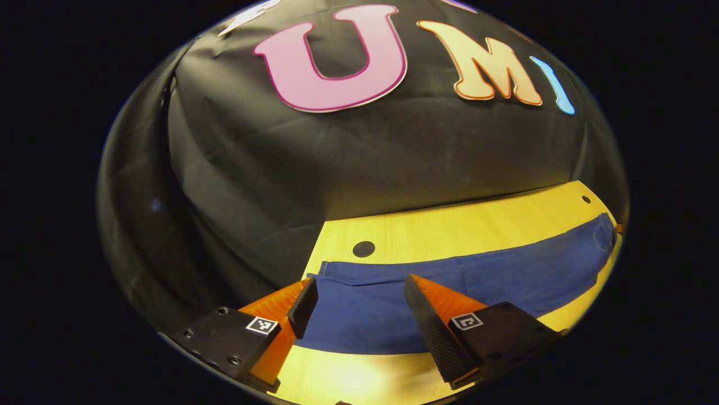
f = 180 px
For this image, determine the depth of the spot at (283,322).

0.073 m

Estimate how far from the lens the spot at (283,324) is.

0.071 m

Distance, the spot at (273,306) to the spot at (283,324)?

0.021 m

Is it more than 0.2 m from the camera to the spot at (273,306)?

No

